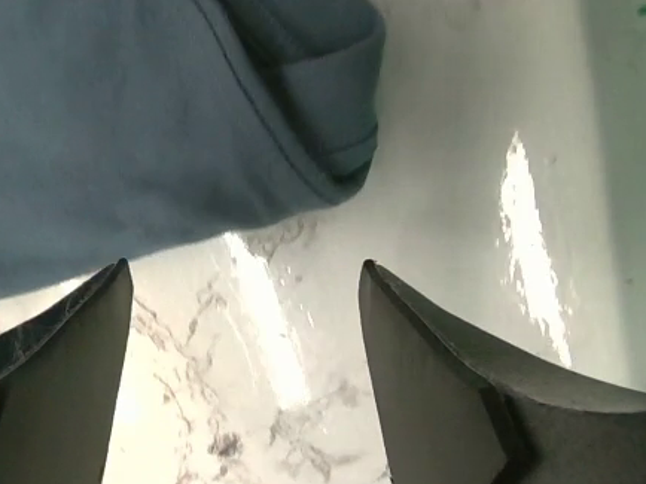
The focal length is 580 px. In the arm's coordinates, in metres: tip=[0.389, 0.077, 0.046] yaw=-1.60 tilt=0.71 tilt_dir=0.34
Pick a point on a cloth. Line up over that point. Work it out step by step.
Cloth: at (116, 61)
Going straight down, the gripper lands at: (275, 244)
Offset right in the image ≈ -0.049 m
Offset up in the image ≈ 0.055 m
Image right, in the arm's axes = (cos(yaw), sin(yaw)) = (cos(-1.60), sin(-1.60)) = (-0.029, -1.000)
Image up, in the arm's axes = (-sin(yaw), cos(yaw)) = (1.000, -0.029)
Move = offset right × image right + offset up × image up = -0.049 × (-0.029, -1.000) + 0.055 × (1.000, -0.029) = (0.056, 0.047) m
New position = tip + move = (0.389, 0.077) + (0.056, 0.047) = (0.445, 0.124) m
Distance to move = √(0.056² + 0.047²) = 0.073 m
Lined up before moving (within 0.02 m)? 0.073 ≥ 0.02, so no
